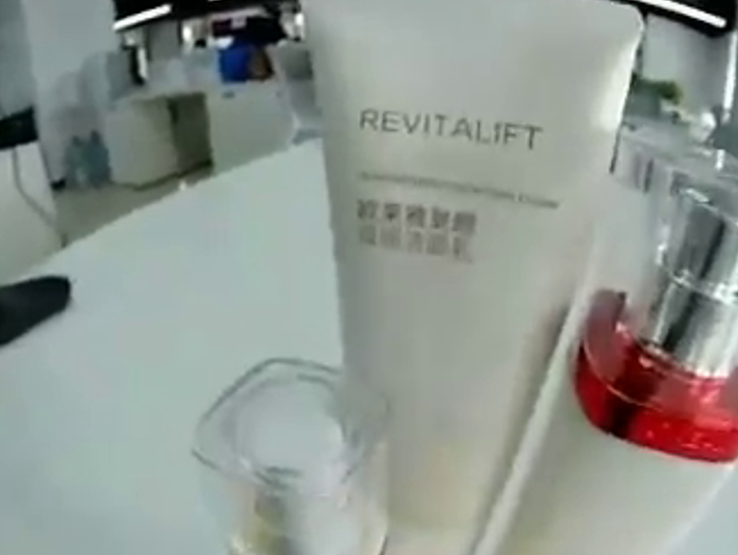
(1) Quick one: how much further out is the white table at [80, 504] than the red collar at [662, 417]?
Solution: Depth difference is 11.3cm.
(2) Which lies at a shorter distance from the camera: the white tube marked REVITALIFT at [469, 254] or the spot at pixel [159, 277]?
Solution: The white tube marked REVITALIFT at [469, 254] is closest.
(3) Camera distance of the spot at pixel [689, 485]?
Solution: Maybe 7.0cm.
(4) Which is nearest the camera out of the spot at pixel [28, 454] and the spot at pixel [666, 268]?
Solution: The nearer one is the spot at pixel [666, 268].
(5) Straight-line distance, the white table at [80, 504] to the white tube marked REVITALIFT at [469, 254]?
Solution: Close to 21.4cm.
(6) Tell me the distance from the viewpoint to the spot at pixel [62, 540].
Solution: 16.2cm.
